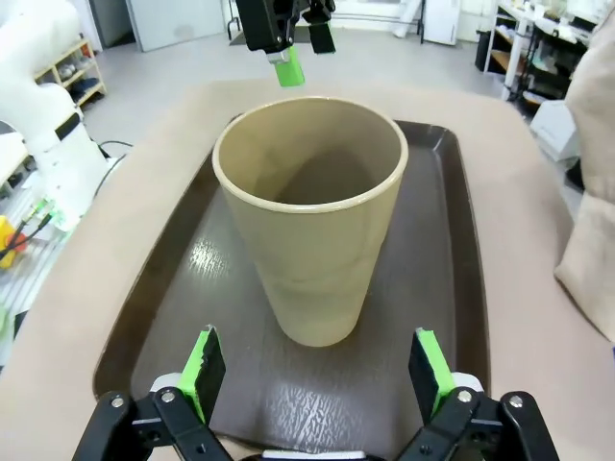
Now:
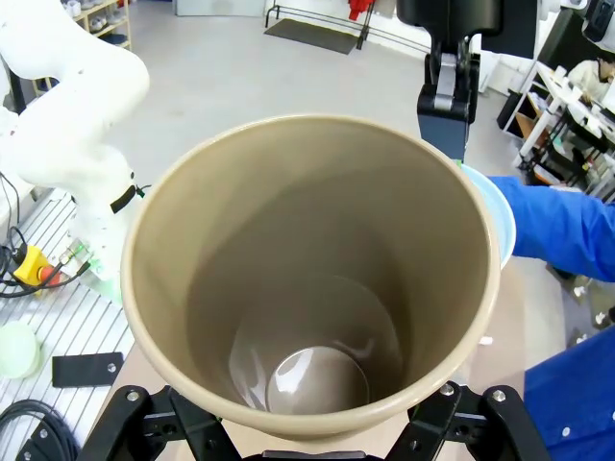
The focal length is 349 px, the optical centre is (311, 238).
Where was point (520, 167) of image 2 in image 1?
[510, 99]
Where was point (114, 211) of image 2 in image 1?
[60, 138]
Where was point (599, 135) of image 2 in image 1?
[574, 41]
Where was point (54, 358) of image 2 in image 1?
[16, 316]
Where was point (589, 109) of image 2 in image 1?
[557, 22]
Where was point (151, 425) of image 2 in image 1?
on the gripper
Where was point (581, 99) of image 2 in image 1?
[547, 16]
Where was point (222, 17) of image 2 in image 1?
[186, 42]
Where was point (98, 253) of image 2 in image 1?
[55, 197]
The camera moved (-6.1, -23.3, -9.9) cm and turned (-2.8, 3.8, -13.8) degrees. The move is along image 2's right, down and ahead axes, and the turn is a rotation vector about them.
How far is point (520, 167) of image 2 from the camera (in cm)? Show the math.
Same point in image 1: (510, 99)
Lens distortion: too large to triangulate
Estimated depth ~ 236.9 cm
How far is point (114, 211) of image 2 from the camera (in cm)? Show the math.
Same point in image 1: (60, 138)
Lens distortion: too large to triangulate
Estimated depth ~ 50.7 cm
